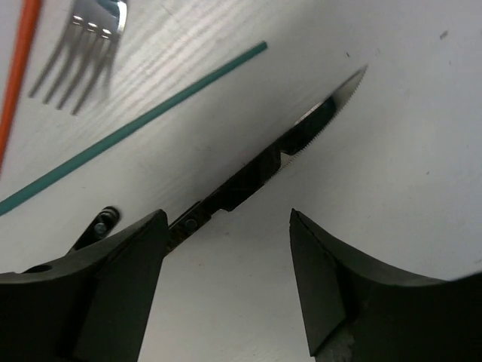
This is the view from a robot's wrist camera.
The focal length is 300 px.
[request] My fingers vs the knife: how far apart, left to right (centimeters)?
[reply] 3.0 cm to the right
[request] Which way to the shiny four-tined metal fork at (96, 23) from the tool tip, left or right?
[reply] left
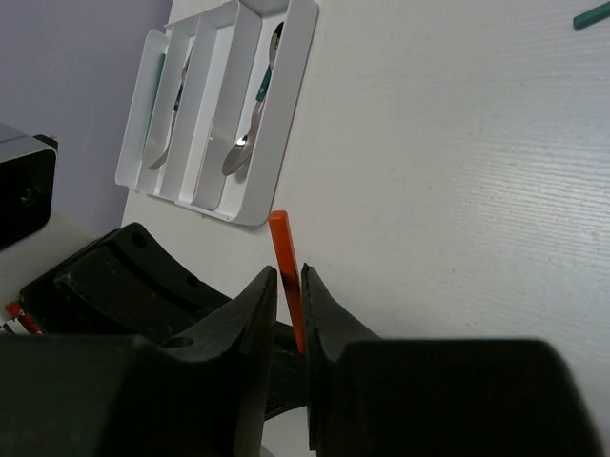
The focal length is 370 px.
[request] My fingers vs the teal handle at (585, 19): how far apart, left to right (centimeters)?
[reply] 19.1 cm to the right
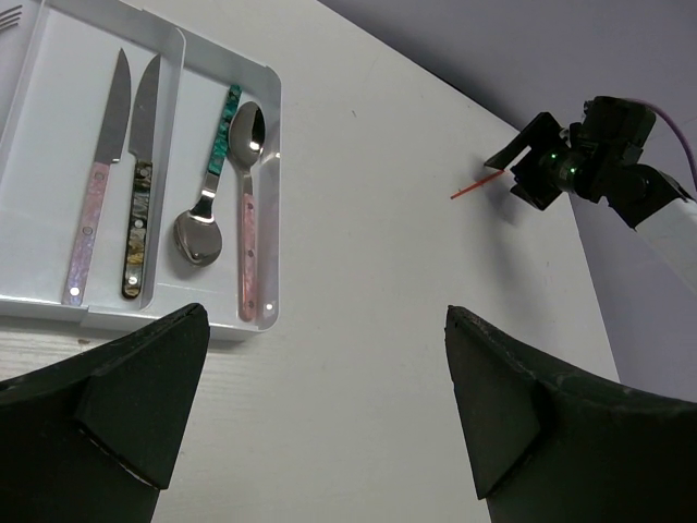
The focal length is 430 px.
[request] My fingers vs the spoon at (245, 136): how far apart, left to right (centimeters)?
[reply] 8.5 cm to the left
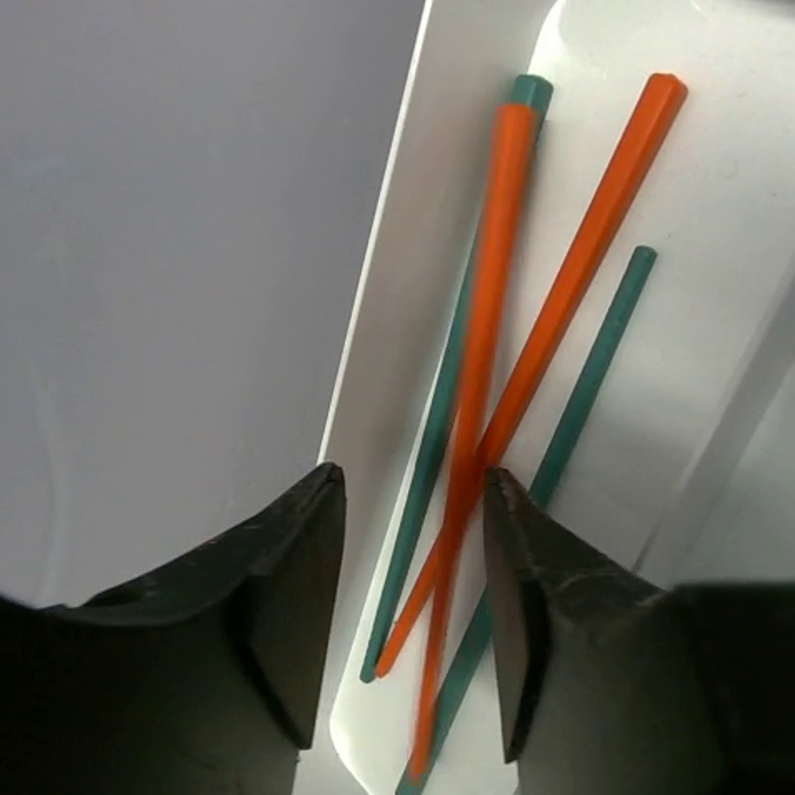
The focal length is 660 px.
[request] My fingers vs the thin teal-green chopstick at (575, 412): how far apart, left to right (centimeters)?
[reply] 3.8 cm to the right
